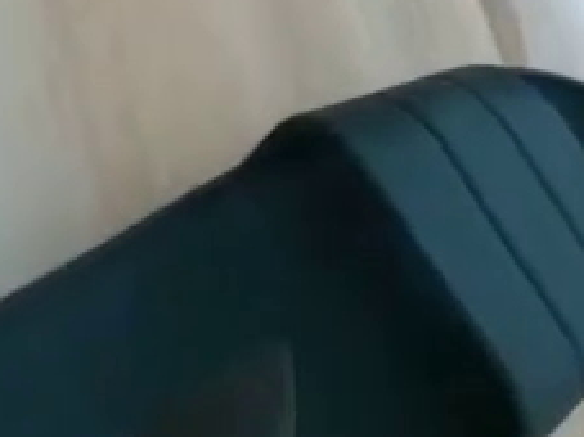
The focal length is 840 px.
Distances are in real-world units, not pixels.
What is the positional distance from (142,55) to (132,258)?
0.07m

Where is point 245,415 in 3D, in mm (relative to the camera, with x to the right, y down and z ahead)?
(-4, 20, 85)

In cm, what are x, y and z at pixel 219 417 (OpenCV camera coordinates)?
(-0.7, 2.0, 8.4)

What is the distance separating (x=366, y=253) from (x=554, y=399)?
51 mm

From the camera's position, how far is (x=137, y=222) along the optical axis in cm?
20.7

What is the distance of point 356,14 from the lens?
0.858 feet

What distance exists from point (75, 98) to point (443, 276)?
11.4 centimetres

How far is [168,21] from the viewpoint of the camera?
0.24m

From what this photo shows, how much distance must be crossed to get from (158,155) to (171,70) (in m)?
0.03

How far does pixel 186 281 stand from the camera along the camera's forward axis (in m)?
0.20

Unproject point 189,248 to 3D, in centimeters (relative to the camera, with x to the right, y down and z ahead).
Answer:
(-2.3, 0.7, 20.1)

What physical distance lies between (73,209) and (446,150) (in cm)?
9.7

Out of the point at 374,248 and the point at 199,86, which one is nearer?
the point at 374,248

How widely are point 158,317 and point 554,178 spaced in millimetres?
98

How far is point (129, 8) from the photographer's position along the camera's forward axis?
24.2 centimetres

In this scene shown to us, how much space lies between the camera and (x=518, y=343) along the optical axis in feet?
0.56

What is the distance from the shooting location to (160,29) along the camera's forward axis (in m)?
0.24

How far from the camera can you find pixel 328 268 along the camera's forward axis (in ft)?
0.62

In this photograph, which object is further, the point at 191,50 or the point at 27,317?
the point at 191,50

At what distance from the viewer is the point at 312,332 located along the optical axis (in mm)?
194
